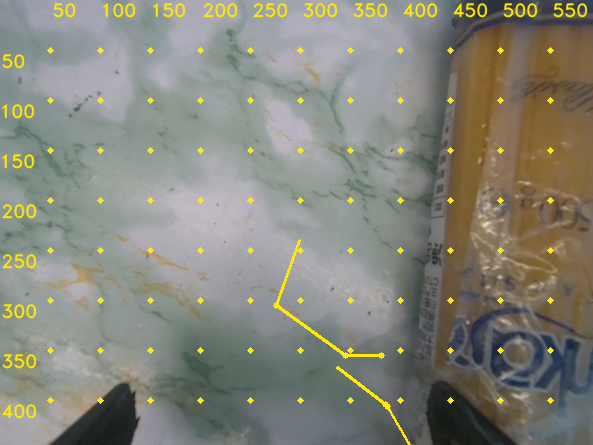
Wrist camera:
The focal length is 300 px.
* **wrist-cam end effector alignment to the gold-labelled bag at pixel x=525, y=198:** right: 3 inches, up: 2 inches
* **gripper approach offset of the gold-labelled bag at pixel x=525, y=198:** 1 inch
